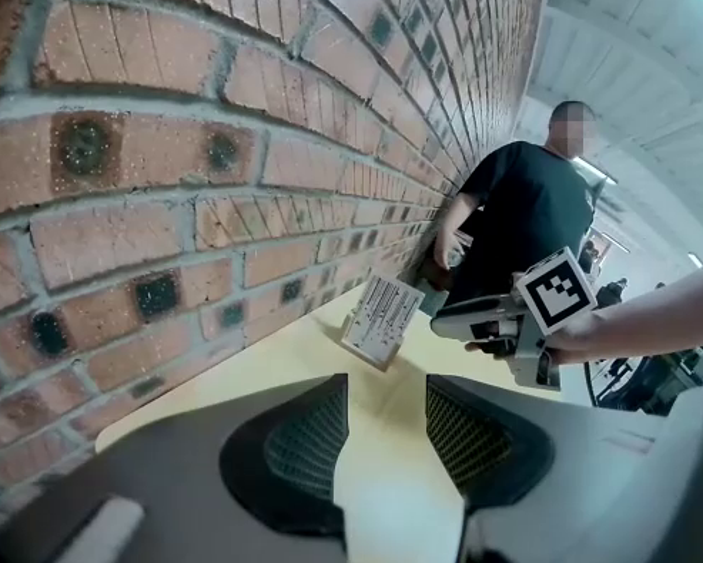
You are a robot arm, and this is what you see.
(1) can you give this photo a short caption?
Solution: a gripper reaches over a pale yellow table beside a brick wall.
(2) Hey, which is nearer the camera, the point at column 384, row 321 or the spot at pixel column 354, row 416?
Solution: spot at pixel column 354, row 416
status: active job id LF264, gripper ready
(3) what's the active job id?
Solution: the active job id is LF264.
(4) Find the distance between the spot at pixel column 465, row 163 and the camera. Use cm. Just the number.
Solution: 82.9
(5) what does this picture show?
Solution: it shows a gripper's view of a pale yellow table with a small printed box on it, next to a brick wall, with a person in a dark t-shirt standing nearby.
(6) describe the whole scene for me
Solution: two dark, textured gripper fingers point over a pale yellow tabletop where a whitish box covered in printed text sits against a brick wall. on the right, an arm reaches in by another device with a black and white square marker on it. a person in a dark t-shirt with a blurred face stands behind the table, under a white ceiling with lights.
